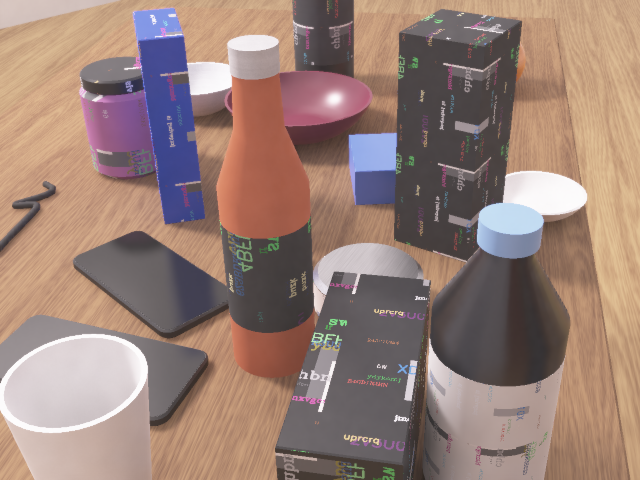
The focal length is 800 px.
Distance of the spot at 635,386 relative to the box at 452,127?
A) 75.8 cm
B) 124.8 cm
B) 124.8 cm

Say which is more distant from the camera: the phone at 154,283 or the bottle at 495,357.
A) the phone
B) the bottle
A) the phone

Given the spot at 17,220 and the box at 452,127, return the one closer to the camera.
A) the box at 452,127
B) the spot at 17,220
A) the box at 452,127

Distance of the spot at 182,200 from camera < 110 cm?
A) Yes
B) No
A) Yes

Which of the spot at 558,22 and the spot at 379,228 is the camera farther from?
A) the spot at 379,228
B) the spot at 558,22
B) the spot at 558,22

